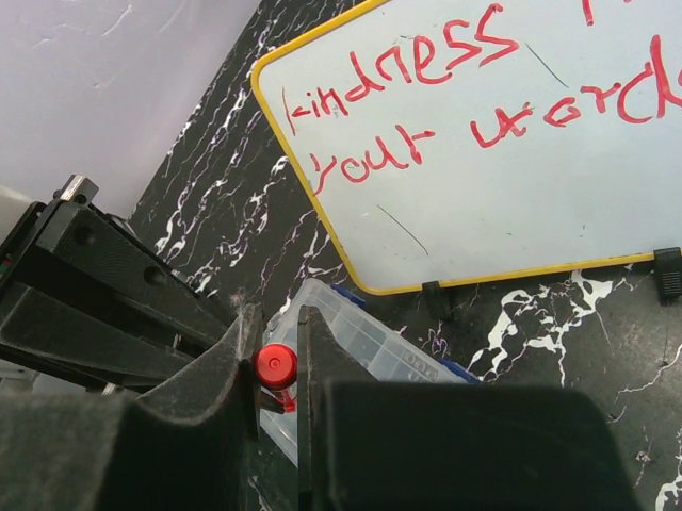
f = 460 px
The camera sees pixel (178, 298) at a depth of 196 mm.
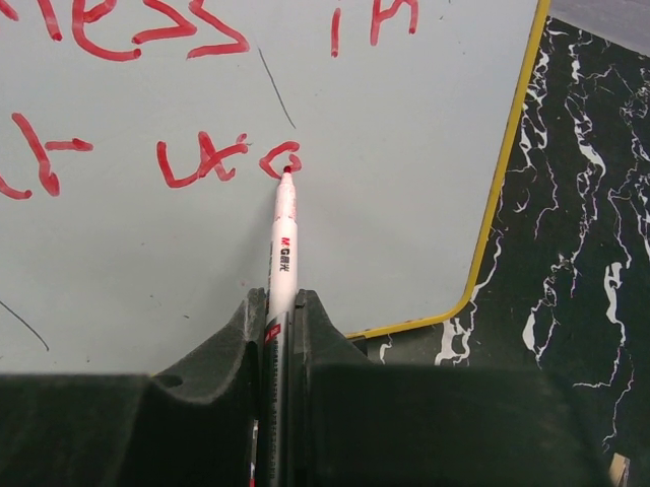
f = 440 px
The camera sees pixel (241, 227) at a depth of 188 mm.
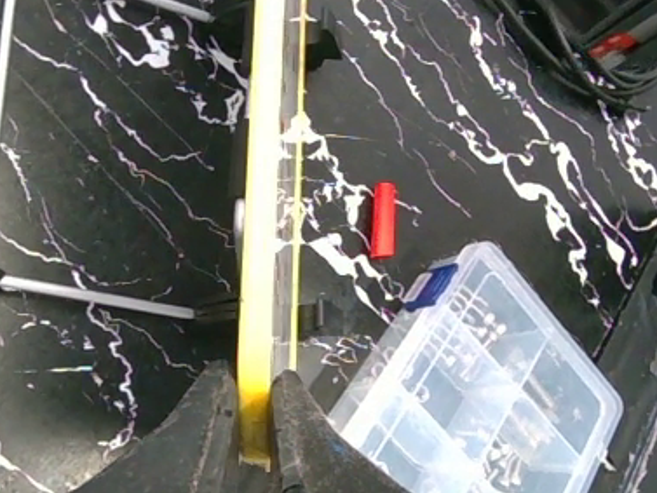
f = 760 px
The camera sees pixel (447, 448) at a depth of 361 mm.
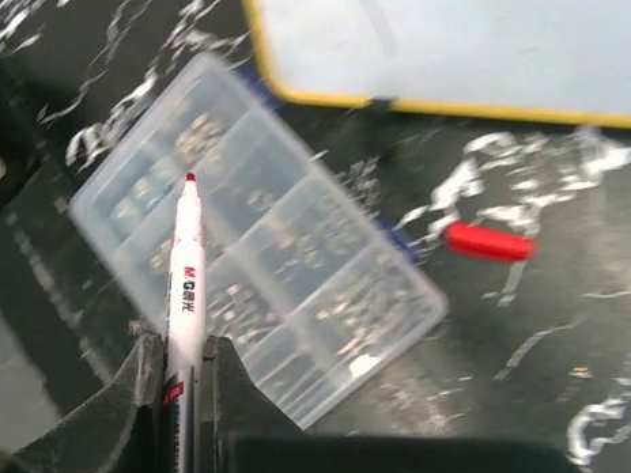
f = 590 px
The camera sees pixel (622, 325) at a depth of 310 mm.
